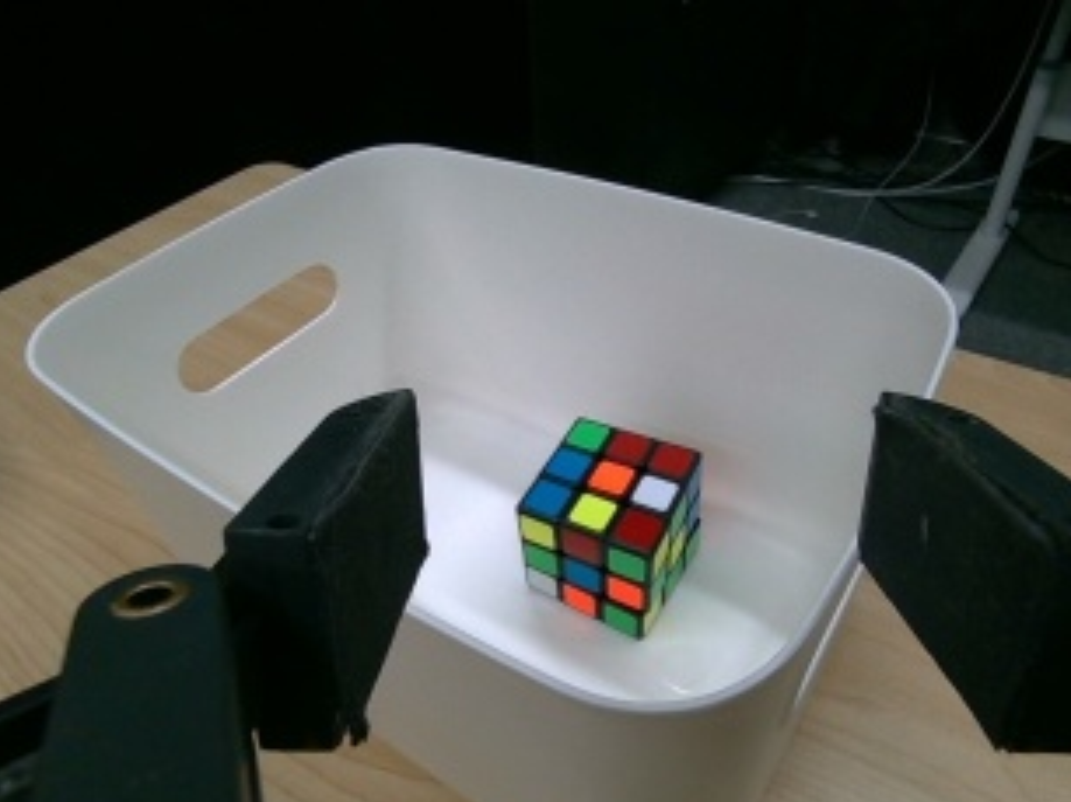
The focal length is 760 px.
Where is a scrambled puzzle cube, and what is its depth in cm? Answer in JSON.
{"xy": [607, 509], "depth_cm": 28.8}
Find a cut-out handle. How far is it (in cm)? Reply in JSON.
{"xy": [225, 348], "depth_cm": 48.3}
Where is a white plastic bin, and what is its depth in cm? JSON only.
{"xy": [554, 295], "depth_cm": 33.8}
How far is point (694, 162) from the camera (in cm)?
180.4
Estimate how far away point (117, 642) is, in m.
0.06
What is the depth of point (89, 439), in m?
0.43
